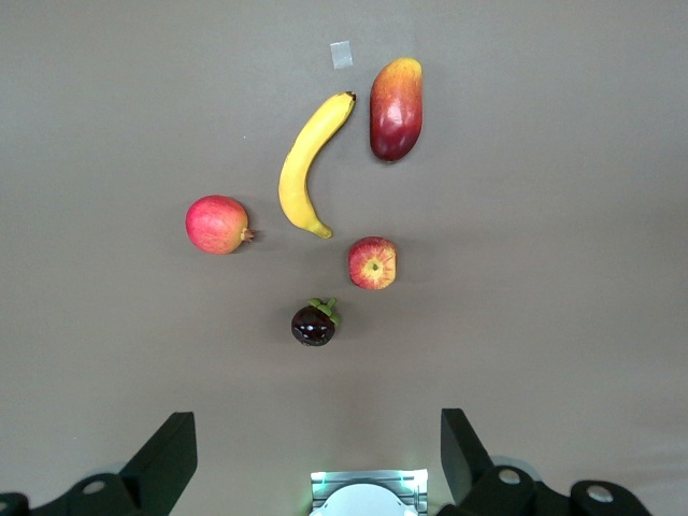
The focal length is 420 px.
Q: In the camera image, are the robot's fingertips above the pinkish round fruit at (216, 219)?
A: No.
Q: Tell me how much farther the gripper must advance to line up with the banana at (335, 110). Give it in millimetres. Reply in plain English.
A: 362 mm from the fingertips.
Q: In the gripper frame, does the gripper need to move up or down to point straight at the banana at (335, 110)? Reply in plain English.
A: It's up.
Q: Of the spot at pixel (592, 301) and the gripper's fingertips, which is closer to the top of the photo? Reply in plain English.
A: The spot at pixel (592, 301) is closer to the top edge than the gripper's fingertips.
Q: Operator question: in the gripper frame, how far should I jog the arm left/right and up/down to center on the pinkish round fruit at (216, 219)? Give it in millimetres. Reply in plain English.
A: It's 152 mm left and 84 mm up.
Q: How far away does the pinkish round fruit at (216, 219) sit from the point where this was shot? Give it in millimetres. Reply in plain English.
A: Around 515 mm.
